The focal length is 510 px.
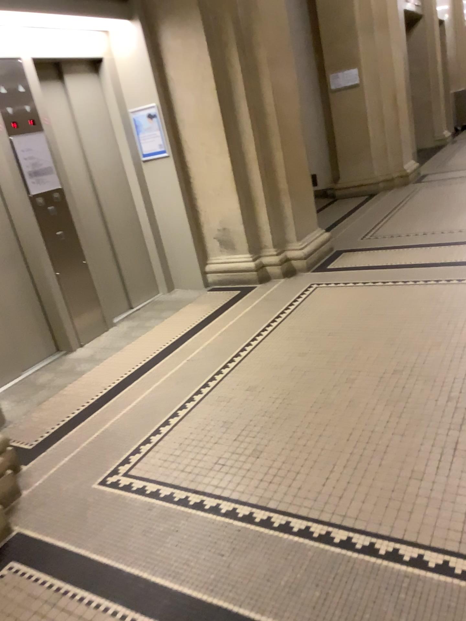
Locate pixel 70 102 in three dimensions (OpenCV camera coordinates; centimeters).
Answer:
(-136, -170, 430)

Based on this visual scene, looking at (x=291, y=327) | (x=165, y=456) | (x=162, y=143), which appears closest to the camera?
(x=165, y=456)

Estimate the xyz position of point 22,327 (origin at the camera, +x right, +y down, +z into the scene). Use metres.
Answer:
(-1.61, 0.18, 3.91)

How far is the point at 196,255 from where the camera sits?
16.3 feet

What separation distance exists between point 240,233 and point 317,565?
11.4ft

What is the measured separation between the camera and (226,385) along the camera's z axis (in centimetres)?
303

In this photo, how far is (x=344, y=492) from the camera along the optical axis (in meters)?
1.98

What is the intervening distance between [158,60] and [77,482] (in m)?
3.62

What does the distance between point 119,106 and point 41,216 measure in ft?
4.61

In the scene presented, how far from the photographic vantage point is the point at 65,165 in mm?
4223

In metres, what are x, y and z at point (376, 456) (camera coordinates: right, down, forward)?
(0.61, 0.64, 2.15)

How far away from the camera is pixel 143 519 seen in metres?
2.09

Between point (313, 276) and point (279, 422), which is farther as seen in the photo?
point (313, 276)

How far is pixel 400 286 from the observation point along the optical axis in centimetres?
393

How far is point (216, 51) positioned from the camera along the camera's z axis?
4.28 m

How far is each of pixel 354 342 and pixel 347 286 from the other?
108 centimetres

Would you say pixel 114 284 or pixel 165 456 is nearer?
pixel 165 456

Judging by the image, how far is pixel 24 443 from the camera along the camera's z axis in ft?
9.44

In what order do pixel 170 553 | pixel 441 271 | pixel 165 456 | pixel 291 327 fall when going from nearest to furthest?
pixel 170 553 < pixel 165 456 < pixel 291 327 < pixel 441 271

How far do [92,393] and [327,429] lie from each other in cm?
162

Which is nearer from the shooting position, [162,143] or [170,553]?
[170,553]

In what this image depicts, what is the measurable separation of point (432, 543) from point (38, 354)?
3213 mm

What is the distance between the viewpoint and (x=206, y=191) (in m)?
4.76
